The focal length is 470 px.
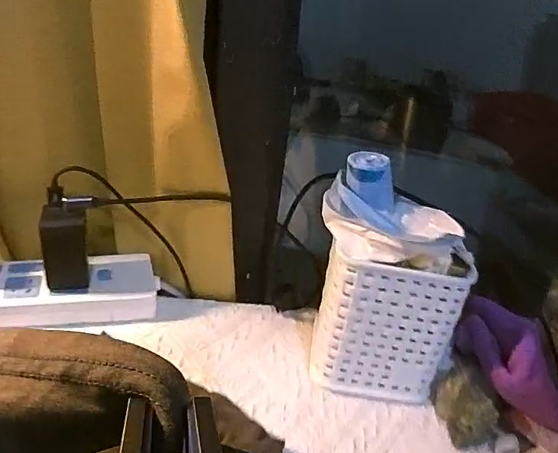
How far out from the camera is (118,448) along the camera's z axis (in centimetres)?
8.8

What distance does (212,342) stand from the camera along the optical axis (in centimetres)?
37.1

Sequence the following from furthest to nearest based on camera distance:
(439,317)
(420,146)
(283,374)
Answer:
1. (420,146)
2. (283,374)
3. (439,317)

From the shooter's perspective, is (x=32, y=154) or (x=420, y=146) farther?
(x=420, y=146)

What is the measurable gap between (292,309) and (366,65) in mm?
225

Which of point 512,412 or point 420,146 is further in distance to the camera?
point 420,146

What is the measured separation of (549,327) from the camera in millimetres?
342

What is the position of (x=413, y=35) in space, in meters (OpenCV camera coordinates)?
(0.120, -0.161, 0.365)

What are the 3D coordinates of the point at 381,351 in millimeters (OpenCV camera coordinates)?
(74, 85, 319)

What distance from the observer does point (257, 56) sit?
0.359 meters

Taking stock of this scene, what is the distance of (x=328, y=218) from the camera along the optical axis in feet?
1.029

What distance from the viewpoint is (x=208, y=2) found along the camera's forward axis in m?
0.338

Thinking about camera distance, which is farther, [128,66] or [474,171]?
[474,171]

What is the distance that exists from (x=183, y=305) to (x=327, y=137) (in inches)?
7.65

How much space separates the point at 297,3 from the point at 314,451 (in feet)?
1.067

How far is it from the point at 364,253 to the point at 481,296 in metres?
0.188

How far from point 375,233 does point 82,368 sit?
0.215m

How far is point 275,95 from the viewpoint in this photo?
37.3cm

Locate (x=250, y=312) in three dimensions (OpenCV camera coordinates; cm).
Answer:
(-2.5, 7.6, 41.3)

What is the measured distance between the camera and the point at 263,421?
30.4cm

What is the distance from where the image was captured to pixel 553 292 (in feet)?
1.148

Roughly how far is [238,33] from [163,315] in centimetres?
24.5

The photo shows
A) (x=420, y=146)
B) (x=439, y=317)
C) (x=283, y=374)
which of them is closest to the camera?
(x=439, y=317)
